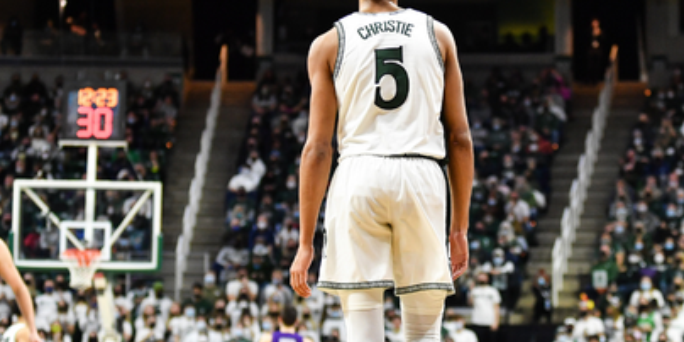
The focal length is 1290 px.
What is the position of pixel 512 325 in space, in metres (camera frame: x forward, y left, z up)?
(20.72, -2.75, -2.50)

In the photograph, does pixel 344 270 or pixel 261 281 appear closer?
pixel 344 270

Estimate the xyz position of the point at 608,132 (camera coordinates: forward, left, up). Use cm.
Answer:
(2907, -605, 87)

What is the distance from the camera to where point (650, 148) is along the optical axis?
25.8 m

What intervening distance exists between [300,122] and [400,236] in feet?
72.4

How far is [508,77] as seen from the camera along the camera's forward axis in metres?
29.5

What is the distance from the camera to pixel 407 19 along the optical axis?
5.48m

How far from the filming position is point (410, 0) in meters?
32.6

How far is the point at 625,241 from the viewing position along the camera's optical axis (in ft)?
73.6

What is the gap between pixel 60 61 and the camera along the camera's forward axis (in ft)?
95.9

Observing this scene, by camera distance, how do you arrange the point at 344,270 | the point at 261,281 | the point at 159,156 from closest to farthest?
1. the point at 344,270
2. the point at 261,281
3. the point at 159,156

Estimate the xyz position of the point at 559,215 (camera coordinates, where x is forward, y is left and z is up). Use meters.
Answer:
(26.57, -4.51, -0.93)

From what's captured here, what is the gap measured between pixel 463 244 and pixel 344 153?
2.27 ft

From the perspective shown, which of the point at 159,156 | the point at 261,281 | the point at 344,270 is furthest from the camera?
the point at 159,156

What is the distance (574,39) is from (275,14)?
24.7 feet

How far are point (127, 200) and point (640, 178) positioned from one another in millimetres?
10464

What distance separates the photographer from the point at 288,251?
22818mm

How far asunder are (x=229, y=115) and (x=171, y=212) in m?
3.91

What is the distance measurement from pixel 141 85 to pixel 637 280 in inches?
532

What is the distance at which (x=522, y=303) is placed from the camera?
23.5 metres

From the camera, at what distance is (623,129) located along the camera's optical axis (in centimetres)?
2905

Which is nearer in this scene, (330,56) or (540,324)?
(330,56)

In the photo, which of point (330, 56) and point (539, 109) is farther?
point (539, 109)
